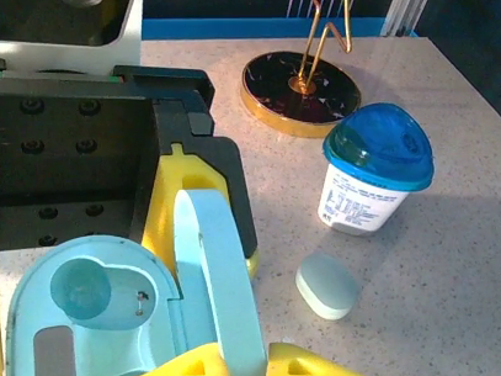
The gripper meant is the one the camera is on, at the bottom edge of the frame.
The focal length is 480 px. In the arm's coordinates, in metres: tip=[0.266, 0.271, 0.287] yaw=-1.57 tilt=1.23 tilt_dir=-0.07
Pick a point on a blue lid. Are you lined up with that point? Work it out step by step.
Blue lid: at (380, 147)
Going straight down, the gripper lands at: (251, 371)
Error right in the image ≈ 0.151 m
Error up in the image ≈ 0.285 m
Image right, in the arm's axes = (cos(yaw), sin(yaw)) = (cos(-1.57), sin(-1.57)) = (0.001, -1.000)
Image up, in the arm's axes = (-sin(yaw), cos(yaw)) = (1.000, 0.001)
Move = error right × image right + error up × image up = 0.151 × (0.001, -1.000) + 0.285 × (1.000, 0.001) = (0.285, -0.151) m
Goal = tip + move = (0.266, 0.271) + (0.285, -0.151) = (0.551, 0.120) m
Length of the move = √(0.285² + (-0.151)²) = 0.323 m
Lined up (within 0.02 m)? 0.323 ≥ 0.02, so no
